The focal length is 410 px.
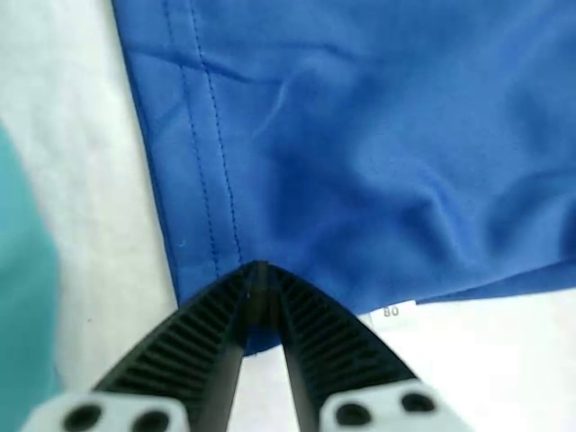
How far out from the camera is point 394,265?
124 mm

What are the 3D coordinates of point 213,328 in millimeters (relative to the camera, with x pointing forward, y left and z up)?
(98, 18, -27)

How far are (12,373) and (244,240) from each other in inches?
3.38

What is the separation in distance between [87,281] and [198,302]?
0.05 metres

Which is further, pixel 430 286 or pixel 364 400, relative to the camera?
pixel 430 286

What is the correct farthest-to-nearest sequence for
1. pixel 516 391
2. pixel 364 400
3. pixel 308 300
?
pixel 516 391 > pixel 308 300 > pixel 364 400

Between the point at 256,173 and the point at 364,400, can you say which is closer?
the point at 364,400

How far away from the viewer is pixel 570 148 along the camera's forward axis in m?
0.12

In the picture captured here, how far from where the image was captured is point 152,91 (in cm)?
12.4

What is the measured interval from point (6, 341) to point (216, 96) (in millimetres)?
101

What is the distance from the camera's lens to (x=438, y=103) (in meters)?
0.12

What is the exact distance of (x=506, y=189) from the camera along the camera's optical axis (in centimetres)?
12.4

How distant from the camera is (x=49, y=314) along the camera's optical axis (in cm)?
13.3

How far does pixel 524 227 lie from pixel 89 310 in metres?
0.14

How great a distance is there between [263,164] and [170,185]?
0.096 feet

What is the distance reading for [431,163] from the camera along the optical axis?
123 millimetres

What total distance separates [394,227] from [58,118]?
111 millimetres

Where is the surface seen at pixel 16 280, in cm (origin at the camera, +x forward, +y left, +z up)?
(12.5, 8.3, -2.0)

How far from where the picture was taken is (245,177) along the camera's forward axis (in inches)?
4.89

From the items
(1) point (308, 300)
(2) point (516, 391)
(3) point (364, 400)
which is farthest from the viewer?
(2) point (516, 391)

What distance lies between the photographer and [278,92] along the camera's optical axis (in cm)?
12.2

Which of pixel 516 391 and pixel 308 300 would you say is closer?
pixel 308 300

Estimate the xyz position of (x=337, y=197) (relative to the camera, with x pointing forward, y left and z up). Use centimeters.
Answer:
(12.3, -1.5, 0.5)
